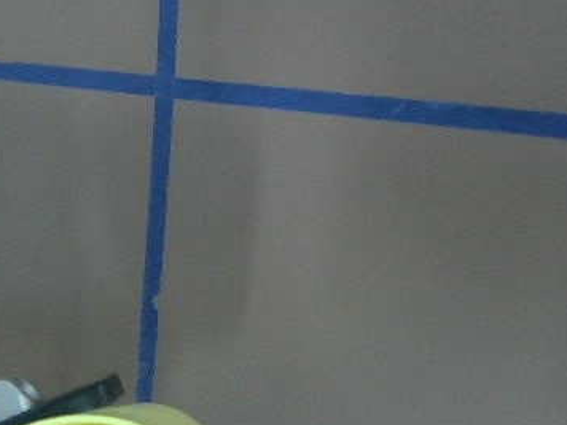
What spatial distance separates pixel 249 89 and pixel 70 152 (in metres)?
0.101

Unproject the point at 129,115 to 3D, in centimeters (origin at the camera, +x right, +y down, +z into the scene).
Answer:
(-7.3, -4.6, 34.7)

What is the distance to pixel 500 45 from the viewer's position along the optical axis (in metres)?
0.286

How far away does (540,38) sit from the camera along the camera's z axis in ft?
0.919

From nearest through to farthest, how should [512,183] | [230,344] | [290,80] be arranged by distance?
1. [512,183]
2. [290,80]
3. [230,344]

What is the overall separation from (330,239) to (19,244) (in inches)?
6.62

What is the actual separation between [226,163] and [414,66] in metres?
0.094

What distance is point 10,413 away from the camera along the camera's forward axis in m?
0.248

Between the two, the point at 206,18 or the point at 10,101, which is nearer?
the point at 206,18

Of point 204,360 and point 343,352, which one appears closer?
point 343,352

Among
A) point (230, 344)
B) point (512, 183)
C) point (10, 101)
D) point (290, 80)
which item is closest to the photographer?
point (512, 183)

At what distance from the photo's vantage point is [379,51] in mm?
302

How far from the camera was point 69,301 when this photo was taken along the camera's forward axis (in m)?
0.375

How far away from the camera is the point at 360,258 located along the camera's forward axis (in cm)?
31.8

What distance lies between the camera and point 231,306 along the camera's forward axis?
34.3 centimetres

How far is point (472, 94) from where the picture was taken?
0.958 ft

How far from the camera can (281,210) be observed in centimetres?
32.7

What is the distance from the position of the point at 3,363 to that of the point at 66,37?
178 millimetres

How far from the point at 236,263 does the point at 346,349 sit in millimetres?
62

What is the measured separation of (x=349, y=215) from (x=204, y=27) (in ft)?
0.350

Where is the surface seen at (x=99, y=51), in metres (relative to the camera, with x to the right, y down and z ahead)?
(-0.089, -0.077, 0.347)

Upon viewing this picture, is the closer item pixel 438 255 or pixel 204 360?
pixel 438 255

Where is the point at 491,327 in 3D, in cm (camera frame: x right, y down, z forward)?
(8.4, 4.6, 30.4)
